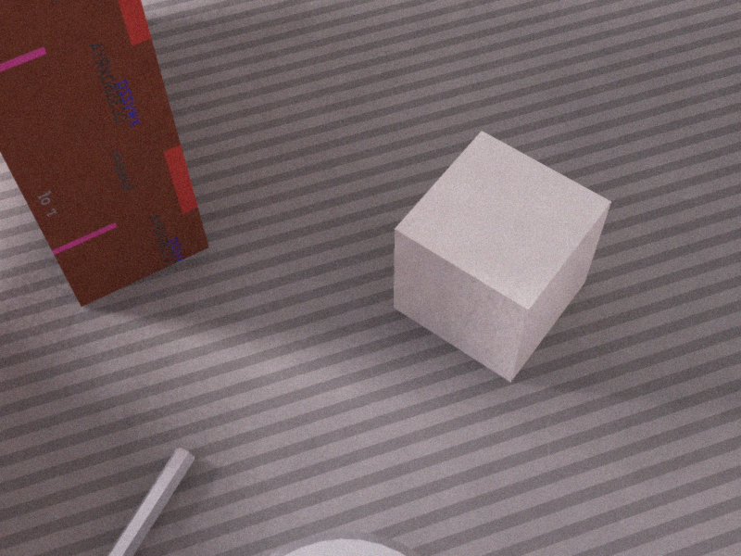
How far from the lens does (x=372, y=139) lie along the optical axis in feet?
1.515

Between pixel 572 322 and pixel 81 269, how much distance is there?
20.1cm

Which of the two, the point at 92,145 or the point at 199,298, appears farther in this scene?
the point at 199,298

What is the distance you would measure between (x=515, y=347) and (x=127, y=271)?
6.45 inches

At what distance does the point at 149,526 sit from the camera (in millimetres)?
362

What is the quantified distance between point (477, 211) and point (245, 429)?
123 millimetres

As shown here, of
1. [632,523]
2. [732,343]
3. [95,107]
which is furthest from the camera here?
[732,343]

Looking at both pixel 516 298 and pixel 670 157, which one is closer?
pixel 516 298

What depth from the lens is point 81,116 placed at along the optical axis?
1.098ft

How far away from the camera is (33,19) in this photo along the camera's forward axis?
0.296 metres

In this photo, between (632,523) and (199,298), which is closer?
(632,523)

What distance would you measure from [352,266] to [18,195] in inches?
6.14

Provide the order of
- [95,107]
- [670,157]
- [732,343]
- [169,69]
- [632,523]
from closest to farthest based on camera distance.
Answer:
[95,107] → [632,523] → [732,343] → [670,157] → [169,69]

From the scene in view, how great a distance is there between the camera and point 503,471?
1.233ft

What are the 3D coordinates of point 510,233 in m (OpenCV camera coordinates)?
(0.051, -0.016, 0.363)

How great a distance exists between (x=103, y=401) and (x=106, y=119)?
0.384 ft

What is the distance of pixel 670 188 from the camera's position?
445 millimetres

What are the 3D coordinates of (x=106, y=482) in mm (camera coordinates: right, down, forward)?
(-100, 77, 376)

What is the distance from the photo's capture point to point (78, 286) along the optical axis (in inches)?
15.90

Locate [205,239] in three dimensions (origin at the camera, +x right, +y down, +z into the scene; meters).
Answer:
(-0.071, -0.016, 0.424)

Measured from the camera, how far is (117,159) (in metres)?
0.360

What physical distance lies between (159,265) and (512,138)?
17.1 centimetres

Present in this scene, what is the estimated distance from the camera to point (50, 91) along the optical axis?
320 mm
